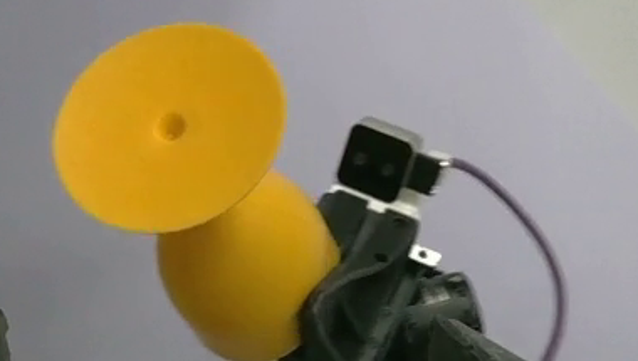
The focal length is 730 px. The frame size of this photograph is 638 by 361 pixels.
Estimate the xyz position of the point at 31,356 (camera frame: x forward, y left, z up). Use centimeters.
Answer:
(92.0, 38.6, -23.5)

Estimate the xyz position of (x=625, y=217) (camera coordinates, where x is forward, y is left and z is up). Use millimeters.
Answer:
(878, -352, -45)

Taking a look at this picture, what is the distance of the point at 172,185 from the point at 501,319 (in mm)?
742

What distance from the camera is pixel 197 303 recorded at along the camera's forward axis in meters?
0.307

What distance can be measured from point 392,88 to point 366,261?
21.23 inches

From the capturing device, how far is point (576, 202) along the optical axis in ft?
2.886

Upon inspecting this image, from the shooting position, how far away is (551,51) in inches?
34.85

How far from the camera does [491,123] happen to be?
2.903 feet

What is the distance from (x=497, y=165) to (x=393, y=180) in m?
0.468

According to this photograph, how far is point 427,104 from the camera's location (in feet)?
2.918

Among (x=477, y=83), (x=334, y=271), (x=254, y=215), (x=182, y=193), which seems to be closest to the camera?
(x=182, y=193)

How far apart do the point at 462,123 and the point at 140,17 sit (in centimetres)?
42.1

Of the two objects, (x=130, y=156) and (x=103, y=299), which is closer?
(x=130, y=156)

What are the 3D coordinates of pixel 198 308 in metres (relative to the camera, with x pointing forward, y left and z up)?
(0.309, 0.053, -0.056)

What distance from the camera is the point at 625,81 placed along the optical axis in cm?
91.8

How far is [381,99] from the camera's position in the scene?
0.892 m

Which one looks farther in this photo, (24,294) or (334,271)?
(24,294)

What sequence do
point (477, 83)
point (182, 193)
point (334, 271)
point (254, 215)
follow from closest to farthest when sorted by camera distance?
1. point (182, 193)
2. point (254, 215)
3. point (334, 271)
4. point (477, 83)

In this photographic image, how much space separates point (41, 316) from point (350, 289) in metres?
0.674

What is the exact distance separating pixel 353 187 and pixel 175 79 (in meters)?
0.235

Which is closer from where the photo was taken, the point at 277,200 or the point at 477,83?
the point at 277,200

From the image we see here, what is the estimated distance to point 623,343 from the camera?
875 mm

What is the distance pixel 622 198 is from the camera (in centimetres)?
87.8
